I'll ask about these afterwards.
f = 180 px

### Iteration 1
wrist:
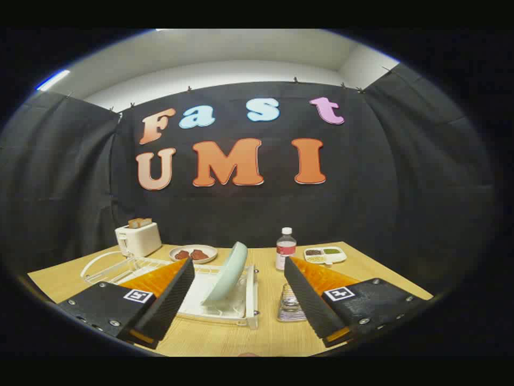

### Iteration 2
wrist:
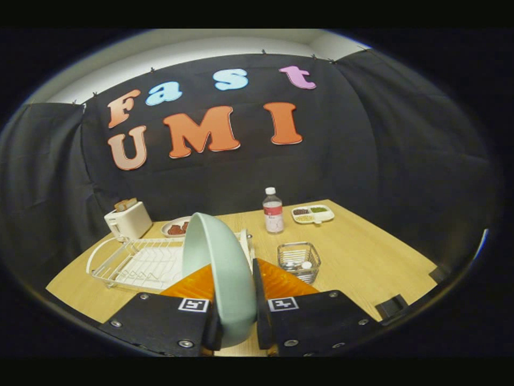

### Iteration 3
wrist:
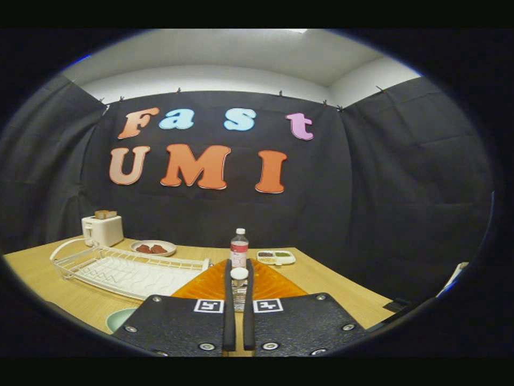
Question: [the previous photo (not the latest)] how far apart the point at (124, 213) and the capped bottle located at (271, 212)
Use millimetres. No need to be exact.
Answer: ~559mm

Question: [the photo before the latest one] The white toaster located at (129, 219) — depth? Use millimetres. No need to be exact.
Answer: 546mm.

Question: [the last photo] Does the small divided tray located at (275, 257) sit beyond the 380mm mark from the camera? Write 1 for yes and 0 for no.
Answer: 1

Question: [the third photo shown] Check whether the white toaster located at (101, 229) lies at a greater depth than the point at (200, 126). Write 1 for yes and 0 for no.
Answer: 0

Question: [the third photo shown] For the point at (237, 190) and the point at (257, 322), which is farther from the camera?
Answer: The point at (237, 190) is the farther one.

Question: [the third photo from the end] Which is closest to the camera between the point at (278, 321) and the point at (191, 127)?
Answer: It's the point at (278, 321).

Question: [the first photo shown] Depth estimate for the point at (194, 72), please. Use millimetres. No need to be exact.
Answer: Roughly 887mm from the viewpoint.

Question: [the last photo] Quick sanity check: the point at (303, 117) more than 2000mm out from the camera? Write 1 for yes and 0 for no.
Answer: 0

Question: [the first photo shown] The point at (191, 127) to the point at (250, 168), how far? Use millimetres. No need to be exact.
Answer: About 393mm, straight-line.

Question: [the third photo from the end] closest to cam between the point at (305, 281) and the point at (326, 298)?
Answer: The nearer one is the point at (326, 298).

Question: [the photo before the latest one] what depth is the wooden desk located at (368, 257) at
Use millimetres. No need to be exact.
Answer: Approximately 352mm.

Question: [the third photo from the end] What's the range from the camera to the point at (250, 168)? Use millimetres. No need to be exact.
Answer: Looks like 786mm.

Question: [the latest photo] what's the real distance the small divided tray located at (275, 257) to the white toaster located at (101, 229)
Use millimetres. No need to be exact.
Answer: approx 745mm

